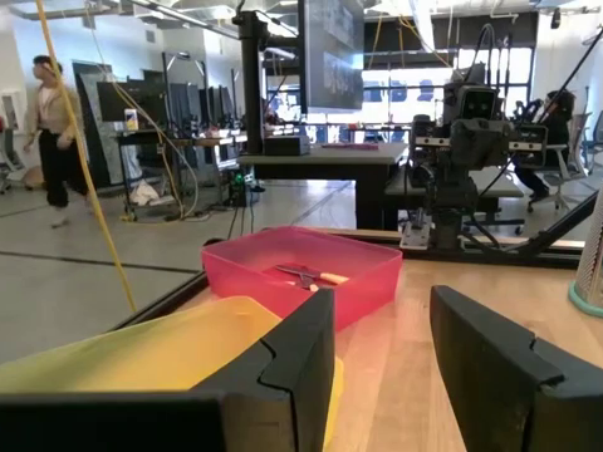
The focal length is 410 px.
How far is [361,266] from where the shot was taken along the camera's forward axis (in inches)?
24.70

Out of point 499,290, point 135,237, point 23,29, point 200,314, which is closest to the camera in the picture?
point 200,314

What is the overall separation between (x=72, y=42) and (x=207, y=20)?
67.67 inches

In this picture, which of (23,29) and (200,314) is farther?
(23,29)

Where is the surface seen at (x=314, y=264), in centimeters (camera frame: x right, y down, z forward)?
(2.5, 6.9, 73.2)

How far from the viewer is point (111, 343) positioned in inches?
15.46

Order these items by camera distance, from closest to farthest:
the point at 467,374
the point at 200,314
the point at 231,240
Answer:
the point at 467,374
the point at 200,314
the point at 231,240

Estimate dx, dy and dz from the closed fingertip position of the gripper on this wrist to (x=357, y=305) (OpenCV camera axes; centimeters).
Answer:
(5.3, 8.4, 42.1)

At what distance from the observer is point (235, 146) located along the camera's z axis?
5.207 metres

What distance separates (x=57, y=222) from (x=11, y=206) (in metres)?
1.254

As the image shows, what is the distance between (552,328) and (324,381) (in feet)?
1.631

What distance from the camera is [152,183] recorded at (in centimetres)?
524.6

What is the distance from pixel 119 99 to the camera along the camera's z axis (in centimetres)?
472.1

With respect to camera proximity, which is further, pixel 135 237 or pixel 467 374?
pixel 135 237

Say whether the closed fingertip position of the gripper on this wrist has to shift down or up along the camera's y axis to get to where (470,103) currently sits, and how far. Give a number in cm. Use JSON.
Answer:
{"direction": "up", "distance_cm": 19.2}

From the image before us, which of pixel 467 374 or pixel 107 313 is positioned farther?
pixel 107 313

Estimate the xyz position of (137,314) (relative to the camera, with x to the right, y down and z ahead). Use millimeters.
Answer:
(-209, 114, 543)

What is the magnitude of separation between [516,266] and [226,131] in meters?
4.778

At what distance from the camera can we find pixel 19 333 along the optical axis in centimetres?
239.3

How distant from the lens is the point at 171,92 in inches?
186.61

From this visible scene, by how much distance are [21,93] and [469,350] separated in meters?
7.269

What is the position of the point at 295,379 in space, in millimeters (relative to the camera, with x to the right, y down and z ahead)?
(-1, 23, 61)

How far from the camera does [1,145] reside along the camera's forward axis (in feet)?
19.730

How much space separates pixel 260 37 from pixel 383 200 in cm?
58.4

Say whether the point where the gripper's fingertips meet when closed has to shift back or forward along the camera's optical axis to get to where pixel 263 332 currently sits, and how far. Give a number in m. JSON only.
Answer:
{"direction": "forward", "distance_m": 0.314}

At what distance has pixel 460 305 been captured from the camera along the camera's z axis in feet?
0.289

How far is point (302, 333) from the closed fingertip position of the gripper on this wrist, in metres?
0.037
